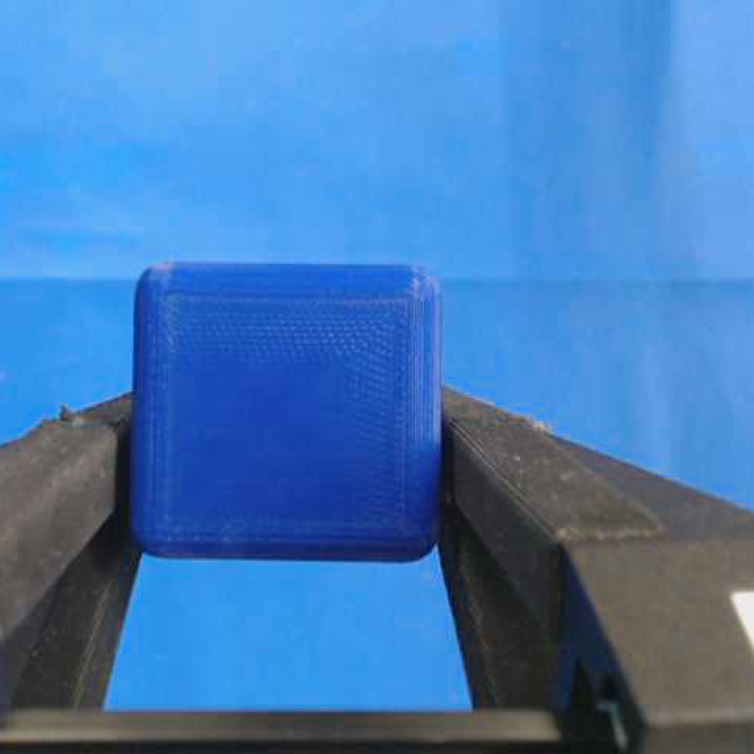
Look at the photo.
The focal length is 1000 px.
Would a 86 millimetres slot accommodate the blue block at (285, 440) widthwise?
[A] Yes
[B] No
A
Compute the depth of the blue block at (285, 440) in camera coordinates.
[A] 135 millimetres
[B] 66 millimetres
A
